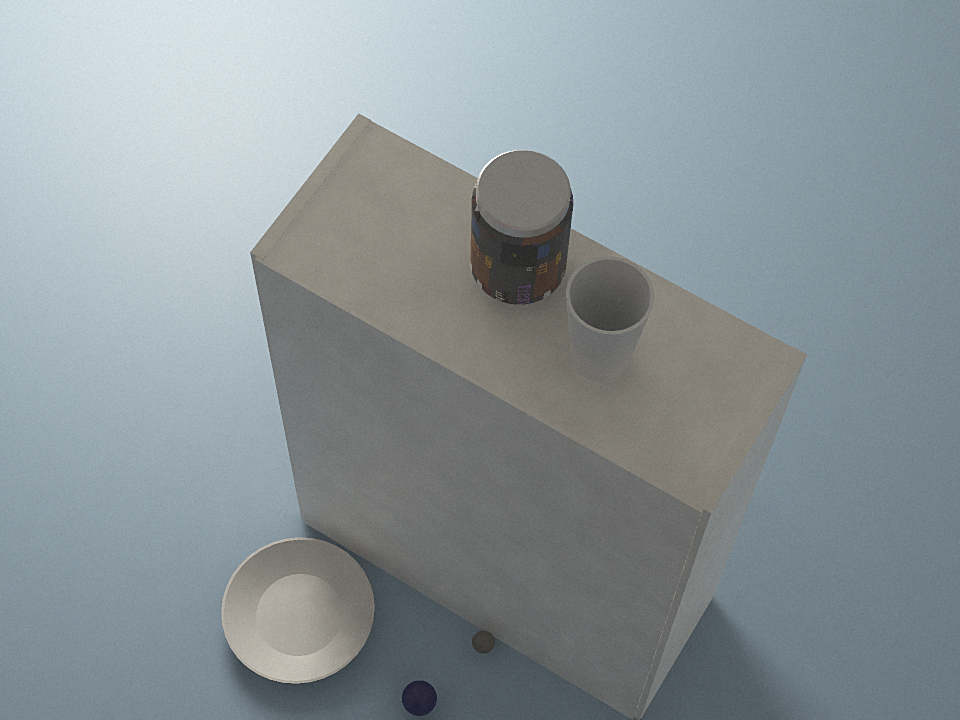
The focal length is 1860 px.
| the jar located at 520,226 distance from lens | 151 cm. |
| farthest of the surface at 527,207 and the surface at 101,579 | The surface at 101,579. |
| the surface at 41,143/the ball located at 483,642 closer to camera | The ball located at 483,642. |
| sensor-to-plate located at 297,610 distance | 216 cm. |
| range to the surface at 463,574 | 203 cm. |
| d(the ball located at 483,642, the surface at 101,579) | 45 cm. |
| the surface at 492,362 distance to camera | 160 cm. |
